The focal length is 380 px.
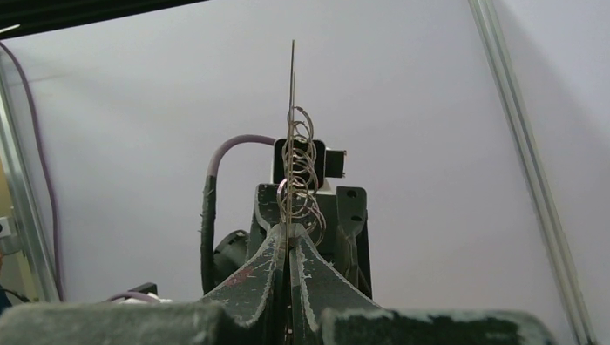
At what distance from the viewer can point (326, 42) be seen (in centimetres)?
81.1

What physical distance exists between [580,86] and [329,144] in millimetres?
479

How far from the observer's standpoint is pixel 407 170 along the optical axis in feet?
2.668

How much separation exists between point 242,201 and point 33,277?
403 millimetres

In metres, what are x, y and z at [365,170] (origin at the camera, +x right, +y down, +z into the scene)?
(0.128, -0.004, 0.800)

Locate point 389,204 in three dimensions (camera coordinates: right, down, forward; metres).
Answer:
(0.180, 0.068, 0.802)

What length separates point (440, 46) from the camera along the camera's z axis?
0.847 metres

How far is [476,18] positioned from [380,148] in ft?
1.238

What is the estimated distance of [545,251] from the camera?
2.770ft

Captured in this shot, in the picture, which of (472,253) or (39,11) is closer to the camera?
(472,253)

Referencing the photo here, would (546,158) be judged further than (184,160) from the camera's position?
Yes

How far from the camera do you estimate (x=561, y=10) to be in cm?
69.7

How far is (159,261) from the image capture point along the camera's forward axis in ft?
2.384

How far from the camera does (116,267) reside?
28.12 inches

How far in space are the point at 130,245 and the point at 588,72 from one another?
2.981 feet

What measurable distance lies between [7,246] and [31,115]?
0.823ft

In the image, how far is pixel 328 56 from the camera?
81.0 cm

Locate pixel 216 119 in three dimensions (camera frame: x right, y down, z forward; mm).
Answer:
(-179, -107, 764)

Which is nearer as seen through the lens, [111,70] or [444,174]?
[111,70]

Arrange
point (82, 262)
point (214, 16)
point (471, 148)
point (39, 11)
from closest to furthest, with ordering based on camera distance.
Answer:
point (82, 262), point (214, 16), point (471, 148), point (39, 11)

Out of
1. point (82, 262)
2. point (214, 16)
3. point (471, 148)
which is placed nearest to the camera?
point (82, 262)

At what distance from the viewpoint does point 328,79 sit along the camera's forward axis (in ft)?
2.640

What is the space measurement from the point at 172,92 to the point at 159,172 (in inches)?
6.45
